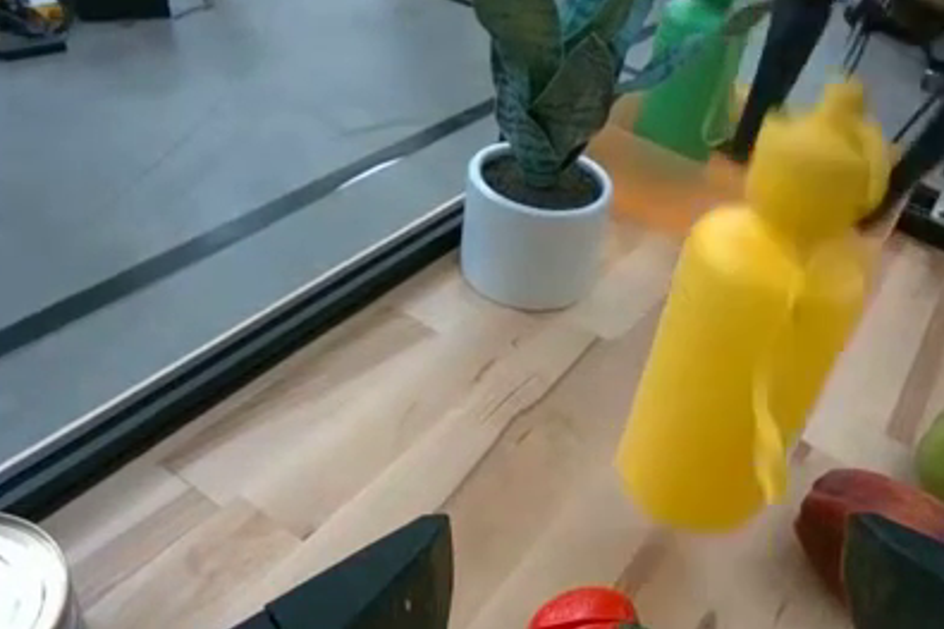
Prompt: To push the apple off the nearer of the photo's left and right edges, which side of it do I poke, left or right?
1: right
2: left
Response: 2

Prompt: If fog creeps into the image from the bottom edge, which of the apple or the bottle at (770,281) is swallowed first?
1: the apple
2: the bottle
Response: 1

